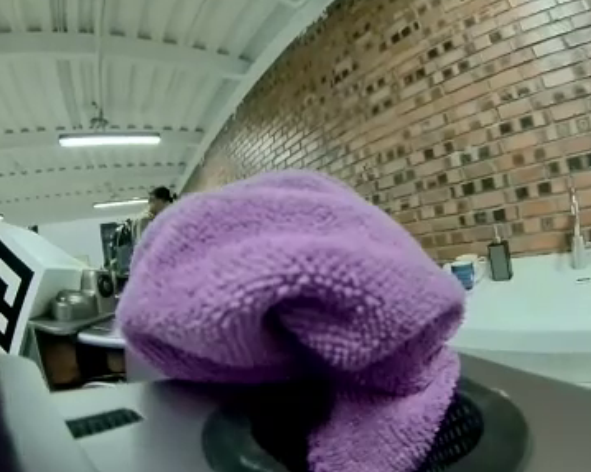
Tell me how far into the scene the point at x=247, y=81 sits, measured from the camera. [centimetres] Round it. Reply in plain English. The point at x=247, y=81 sits about 217 centimetres away.
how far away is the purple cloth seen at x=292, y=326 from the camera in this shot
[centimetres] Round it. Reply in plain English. It's about 6 centimetres away.
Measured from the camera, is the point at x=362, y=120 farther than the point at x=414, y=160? Yes.
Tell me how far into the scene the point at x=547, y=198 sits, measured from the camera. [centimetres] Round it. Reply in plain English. 53 centimetres or so.
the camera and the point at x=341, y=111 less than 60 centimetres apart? No.
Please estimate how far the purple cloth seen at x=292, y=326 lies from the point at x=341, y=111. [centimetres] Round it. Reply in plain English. That's roughly 142 centimetres.
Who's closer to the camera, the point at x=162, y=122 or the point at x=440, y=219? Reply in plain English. The point at x=440, y=219 is the nearer one.
